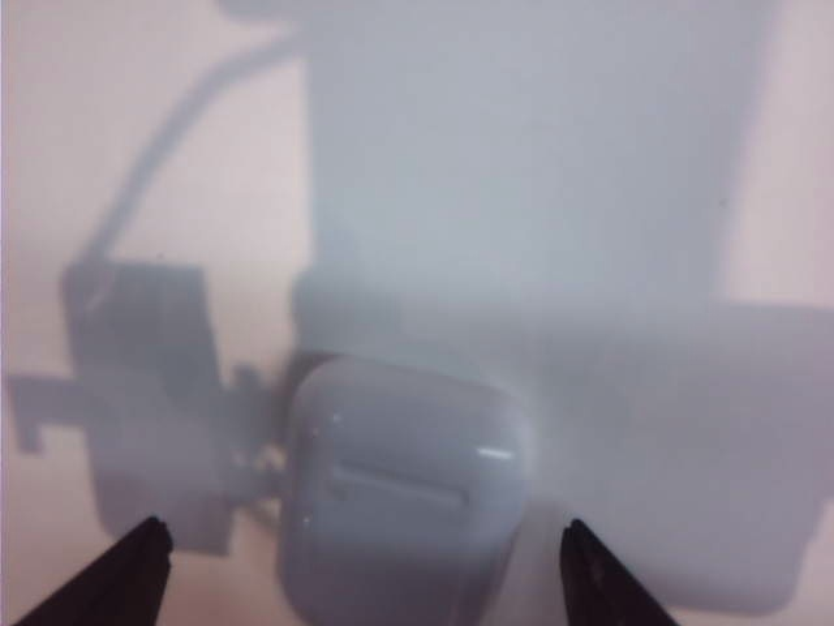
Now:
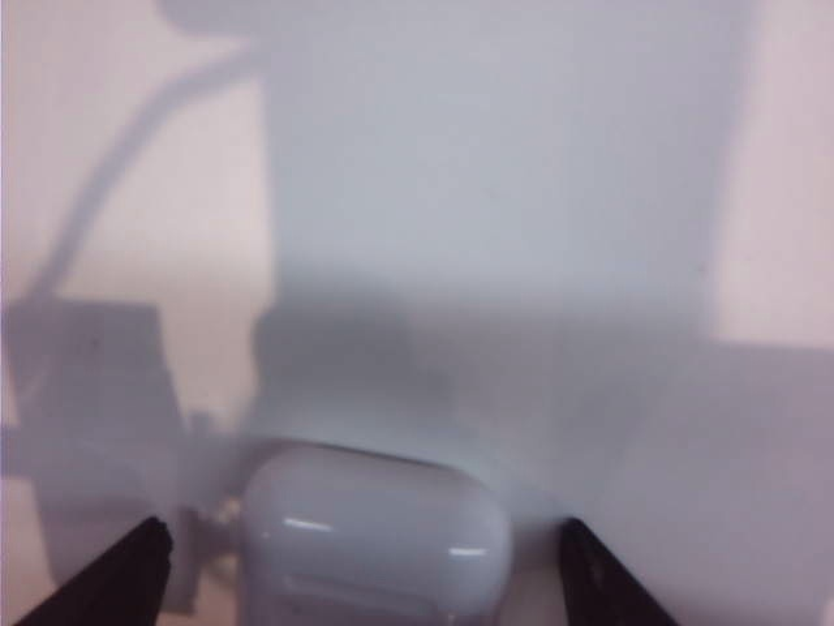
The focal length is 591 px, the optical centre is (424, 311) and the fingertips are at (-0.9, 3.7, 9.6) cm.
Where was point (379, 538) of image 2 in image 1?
[418, 433]
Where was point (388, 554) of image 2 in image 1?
[426, 448]
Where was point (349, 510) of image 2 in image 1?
[392, 408]
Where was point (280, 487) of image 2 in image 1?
[328, 389]
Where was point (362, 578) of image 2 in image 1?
[402, 468]
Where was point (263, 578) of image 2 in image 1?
[313, 472]
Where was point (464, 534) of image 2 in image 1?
[493, 437]
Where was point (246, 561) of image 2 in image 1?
[297, 456]
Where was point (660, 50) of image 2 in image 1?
out of view
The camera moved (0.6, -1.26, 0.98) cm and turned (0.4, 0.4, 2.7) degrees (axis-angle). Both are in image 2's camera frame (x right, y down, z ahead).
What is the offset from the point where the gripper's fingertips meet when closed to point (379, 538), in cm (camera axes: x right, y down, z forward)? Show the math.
Same point in image 1: (418, 433)
Lens distortion: small
With the camera's turn undone = (418, 433) rotated by (-0.4, -0.4, -2.7) degrees = (420, 438)
Parallax in y = 438 - 538 = -100 px
Pixels from centre = 438 - 311 = 127 px
Depth = (focal length · move down - pixels from centre · move ahead) / parallax = (591 · (-1.26) - 127 · 0.98) / (-100) = (-744.66 - 124.46) / (-100) = -869.12 / (-100) = 8.7 cm
Right of the camera = (x - centre x) · depth / focal length = (379 - 424) · 8.7 / 591 = -0.7 cm
Down from the camera = (y - centre y) · depth / focal length = (538 - 311) · 8.7 / 591 = 3.3 cm
Offset = (right, down, depth) - fingertips = (-0.7, 3.3, 8.7) - (-0.9, 3.7, 9.6) = (0.2, -0.4, -0.9) cm
Between the fingers? yes
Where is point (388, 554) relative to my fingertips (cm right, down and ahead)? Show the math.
Same point in image 1: (426, 448)
Lens distortion: small
With the camera's turn undone = (426, 448) rotated by (-0.4, -0.4, -2.7) degrees = (428, 452)
Parallax in y = 452 - 554 = -102 px
Pixels from centre = 452 - 311 = 141 px
Depth = (focal length · move down - pixels from centre · move ahead) / parallax = (591 · (-1.26) - 141 · 0.98) / (-102) = (-744.66 - 138.18) / (-102) = -882.84 / (-102) = 8.7 cm
Right of the camera = (x - centre x) · depth / focal length = (388 - 424) · 8.7 / 591 = -0.5 cm
Down from the camera = (y - centre y) · depth / focal length = (554 - 311) · 8.7 / 591 = 3.6 cm
Offset = (right, down, depth) - fingertips = (-0.5, 3.6, 8.7) - (-0.9, 3.7, 9.6) = (0.4, -0.1, -0.9) cm
Between the fingers? yes
